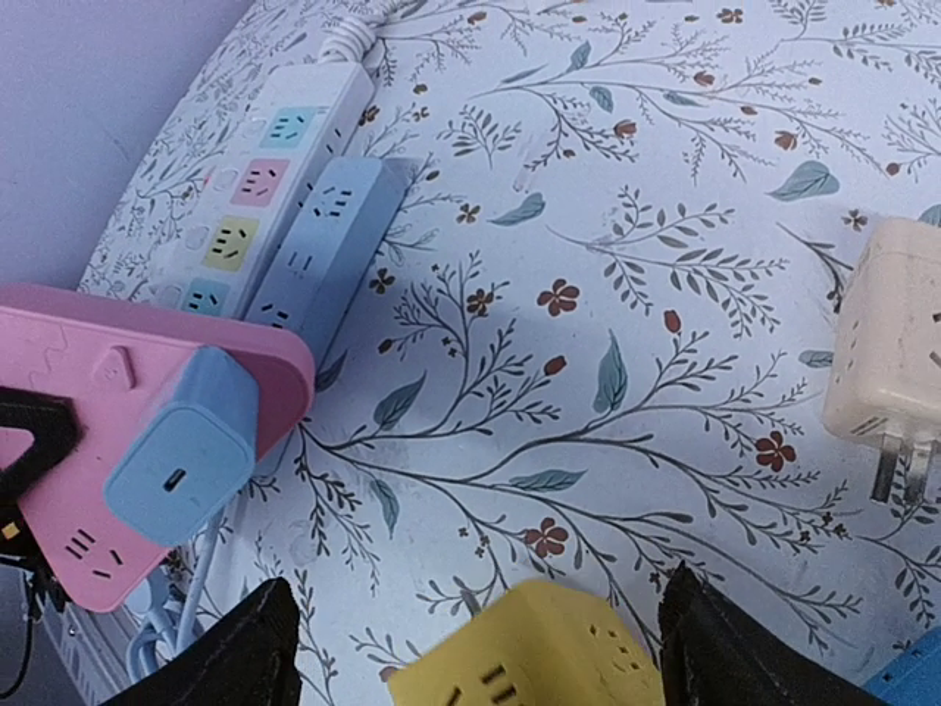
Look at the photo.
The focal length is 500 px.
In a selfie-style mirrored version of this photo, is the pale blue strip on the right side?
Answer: Yes
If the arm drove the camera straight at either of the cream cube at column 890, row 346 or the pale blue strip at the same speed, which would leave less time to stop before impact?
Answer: The cream cube
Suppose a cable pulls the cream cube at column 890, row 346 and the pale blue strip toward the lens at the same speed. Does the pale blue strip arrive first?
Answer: No
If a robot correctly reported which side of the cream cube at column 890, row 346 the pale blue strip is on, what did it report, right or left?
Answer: Left
